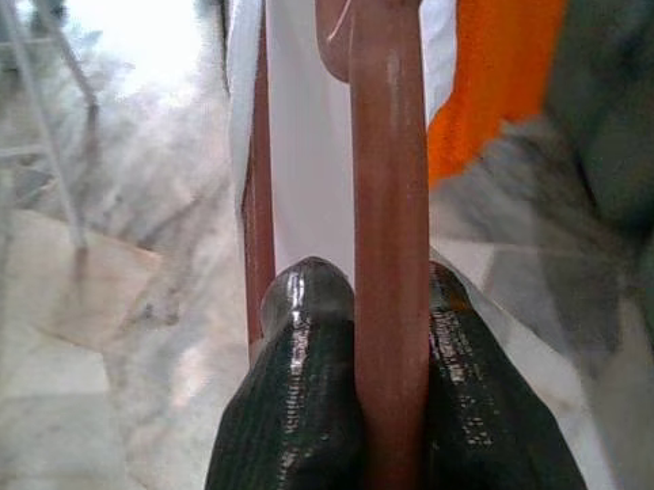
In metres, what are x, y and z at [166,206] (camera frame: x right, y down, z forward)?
(-0.298, -0.070, 1.018)

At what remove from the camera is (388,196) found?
63 millimetres

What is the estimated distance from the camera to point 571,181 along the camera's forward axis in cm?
103.3

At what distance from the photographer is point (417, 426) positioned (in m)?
0.063

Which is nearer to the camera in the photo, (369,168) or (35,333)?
(369,168)

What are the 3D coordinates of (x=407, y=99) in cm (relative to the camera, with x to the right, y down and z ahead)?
(0.9, -1.7, 6.4)

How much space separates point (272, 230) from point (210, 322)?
74.1cm

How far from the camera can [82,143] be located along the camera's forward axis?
112.7 centimetres

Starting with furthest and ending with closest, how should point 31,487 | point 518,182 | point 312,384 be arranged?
point 518,182 > point 31,487 > point 312,384

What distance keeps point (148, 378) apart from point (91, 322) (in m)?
0.144

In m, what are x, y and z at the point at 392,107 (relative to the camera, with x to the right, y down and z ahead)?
(0.008, -0.016, 0.064)

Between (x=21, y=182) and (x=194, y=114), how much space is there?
36.8 cm

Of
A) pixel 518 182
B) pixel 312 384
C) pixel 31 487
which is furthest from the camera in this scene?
pixel 518 182

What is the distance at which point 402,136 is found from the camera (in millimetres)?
64

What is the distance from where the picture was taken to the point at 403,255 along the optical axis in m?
0.062

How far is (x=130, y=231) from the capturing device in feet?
3.237

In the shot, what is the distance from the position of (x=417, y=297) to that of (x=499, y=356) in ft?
0.041

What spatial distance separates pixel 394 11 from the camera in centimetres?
6.6

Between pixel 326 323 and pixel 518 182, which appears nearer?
pixel 326 323

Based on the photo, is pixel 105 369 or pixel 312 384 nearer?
pixel 312 384

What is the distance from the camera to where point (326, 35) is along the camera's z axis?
0.087 meters

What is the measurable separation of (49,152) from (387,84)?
94.6cm

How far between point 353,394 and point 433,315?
15 millimetres
